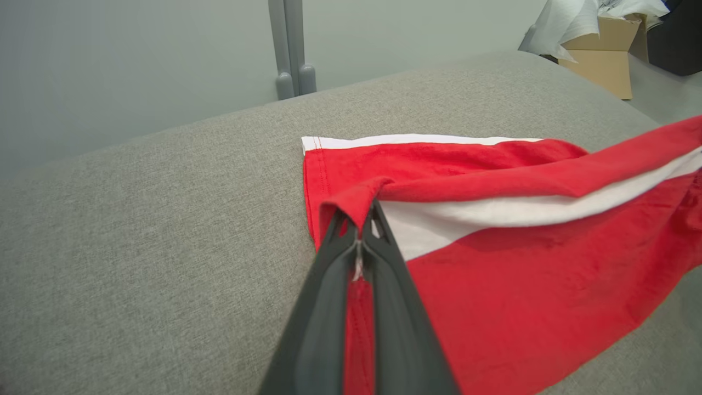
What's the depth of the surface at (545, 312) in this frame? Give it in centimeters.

around 17.1 cm

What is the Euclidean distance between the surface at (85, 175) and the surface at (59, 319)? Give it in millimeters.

around 114 mm

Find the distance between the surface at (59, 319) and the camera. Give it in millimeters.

around 145 mm

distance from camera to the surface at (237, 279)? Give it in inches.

around 6.7 in

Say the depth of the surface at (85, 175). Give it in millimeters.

around 204 mm

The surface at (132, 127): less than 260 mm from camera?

nope

